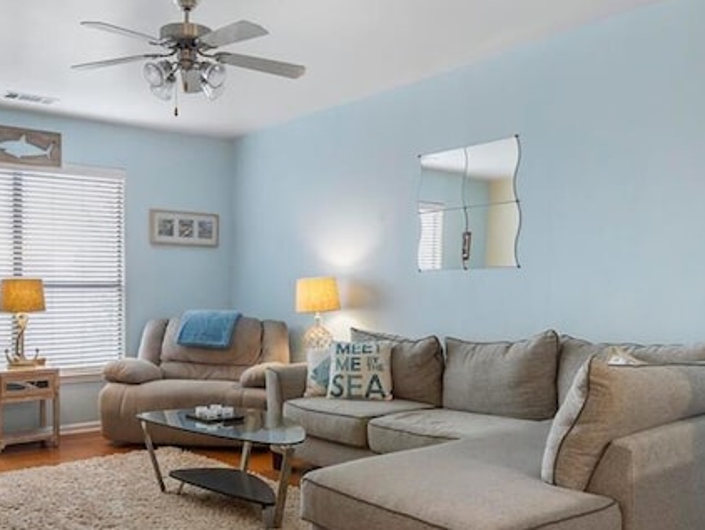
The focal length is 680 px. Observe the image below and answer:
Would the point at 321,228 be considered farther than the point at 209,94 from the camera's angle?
Yes

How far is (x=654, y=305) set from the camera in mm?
3559

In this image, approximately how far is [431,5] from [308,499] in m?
2.42

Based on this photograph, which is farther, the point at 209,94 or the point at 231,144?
the point at 231,144

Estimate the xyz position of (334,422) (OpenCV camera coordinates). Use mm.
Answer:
(-101, 880, 3776)

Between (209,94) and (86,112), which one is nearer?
(209,94)

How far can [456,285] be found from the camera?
4.47 meters

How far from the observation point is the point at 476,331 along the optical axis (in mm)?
4339

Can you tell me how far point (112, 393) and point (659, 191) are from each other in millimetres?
3732

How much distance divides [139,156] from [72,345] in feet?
5.66

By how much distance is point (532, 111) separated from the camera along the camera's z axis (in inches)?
162

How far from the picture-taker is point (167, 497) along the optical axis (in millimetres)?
3542

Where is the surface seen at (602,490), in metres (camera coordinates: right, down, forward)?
(0.78, 0.72, 2.21)

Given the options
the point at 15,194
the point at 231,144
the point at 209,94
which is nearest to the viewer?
the point at 209,94

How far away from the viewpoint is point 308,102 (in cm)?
524

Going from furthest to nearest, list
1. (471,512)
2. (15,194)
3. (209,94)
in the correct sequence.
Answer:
(15,194) > (209,94) > (471,512)

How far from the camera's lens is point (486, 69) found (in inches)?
171

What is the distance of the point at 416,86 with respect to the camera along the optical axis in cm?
476

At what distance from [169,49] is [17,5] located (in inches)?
31.3

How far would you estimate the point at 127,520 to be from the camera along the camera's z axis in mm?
3168

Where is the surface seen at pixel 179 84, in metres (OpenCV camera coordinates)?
(-1.15, -1.20, 4.47)

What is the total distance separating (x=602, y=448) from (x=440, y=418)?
1.45 m

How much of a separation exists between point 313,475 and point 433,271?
7.88ft
